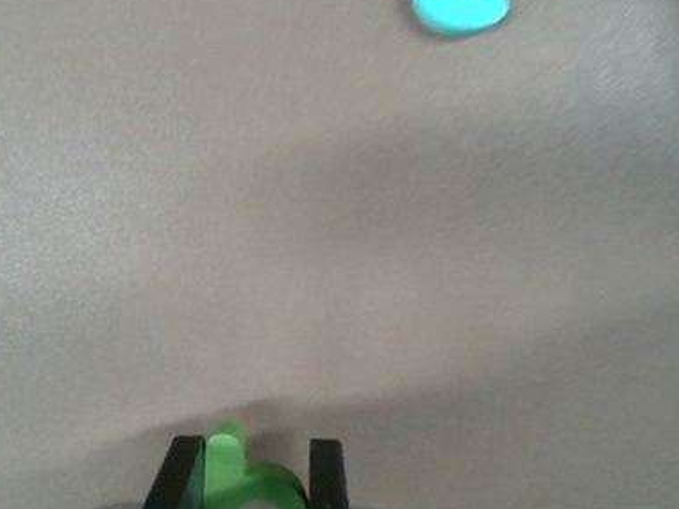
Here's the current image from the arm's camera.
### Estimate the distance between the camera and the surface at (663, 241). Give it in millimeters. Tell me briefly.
Roughly 176 millimetres from the viewpoint.

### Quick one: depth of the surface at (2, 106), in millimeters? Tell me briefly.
I'd estimate 165 millimetres.

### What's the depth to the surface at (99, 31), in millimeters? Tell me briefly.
Looks like 164 millimetres.

